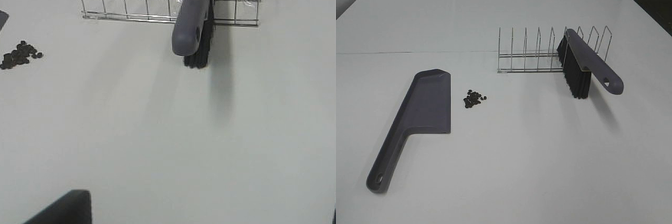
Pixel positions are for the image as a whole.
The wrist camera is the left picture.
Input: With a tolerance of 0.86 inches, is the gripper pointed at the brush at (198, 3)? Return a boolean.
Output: False
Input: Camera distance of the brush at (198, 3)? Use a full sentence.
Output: The brush at (198, 3) has a depth from the camera of 17.6 inches.
